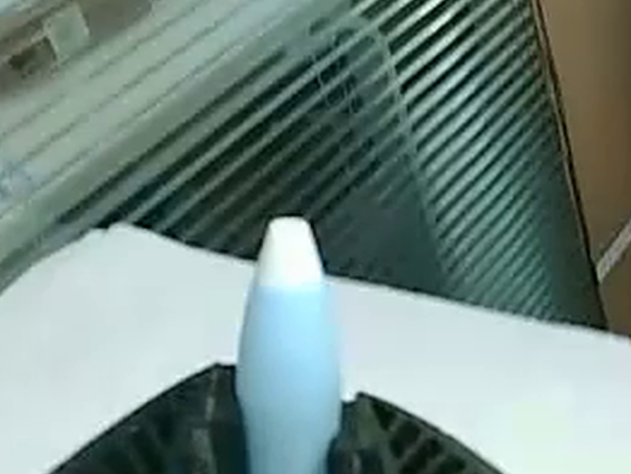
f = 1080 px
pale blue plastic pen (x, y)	(287, 321)
